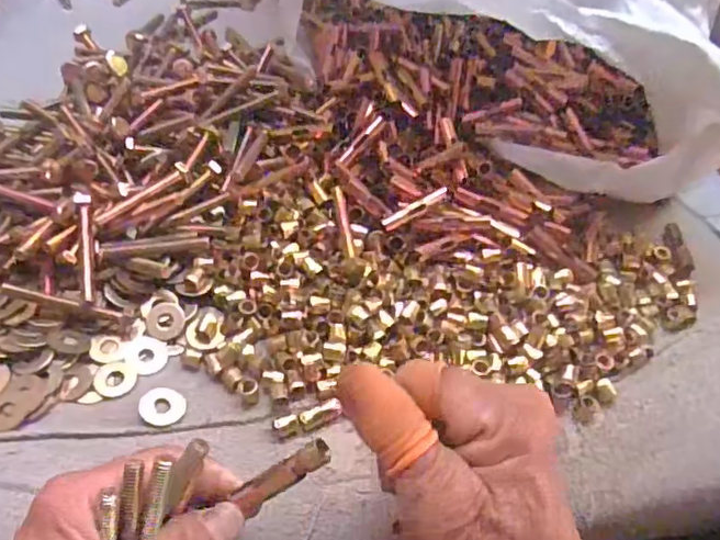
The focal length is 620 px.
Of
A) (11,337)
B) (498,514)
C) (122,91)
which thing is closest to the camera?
(498,514)

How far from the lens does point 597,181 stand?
1.341ft

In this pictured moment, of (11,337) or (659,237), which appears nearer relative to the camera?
(11,337)

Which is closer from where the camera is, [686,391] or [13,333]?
[13,333]

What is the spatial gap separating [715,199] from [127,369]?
41.4 cm

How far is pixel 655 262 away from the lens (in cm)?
41.0

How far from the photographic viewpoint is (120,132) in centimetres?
39.1

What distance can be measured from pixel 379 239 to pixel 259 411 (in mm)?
124

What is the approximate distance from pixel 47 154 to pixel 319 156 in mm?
163

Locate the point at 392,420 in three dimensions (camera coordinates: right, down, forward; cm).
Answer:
(1.1, 5.2, 21.5)

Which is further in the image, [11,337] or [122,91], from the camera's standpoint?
[122,91]

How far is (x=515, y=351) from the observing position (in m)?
0.345

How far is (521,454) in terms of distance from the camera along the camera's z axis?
0.209 m

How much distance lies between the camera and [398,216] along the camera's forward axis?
1.223 feet

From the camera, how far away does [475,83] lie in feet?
1.513

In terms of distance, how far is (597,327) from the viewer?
35.9 cm

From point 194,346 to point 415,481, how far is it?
0.544ft

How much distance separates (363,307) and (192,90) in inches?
7.81

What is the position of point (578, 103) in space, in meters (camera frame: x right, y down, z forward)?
(0.158, -0.121, 0.464)

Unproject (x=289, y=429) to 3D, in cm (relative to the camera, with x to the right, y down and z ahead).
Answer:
(-3.5, 7.8, 30.4)

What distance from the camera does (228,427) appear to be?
0.303 m

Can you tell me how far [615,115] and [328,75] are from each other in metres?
0.206

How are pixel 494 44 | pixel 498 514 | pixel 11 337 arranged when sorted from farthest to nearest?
pixel 494 44, pixel 11 337, pixel 498 514
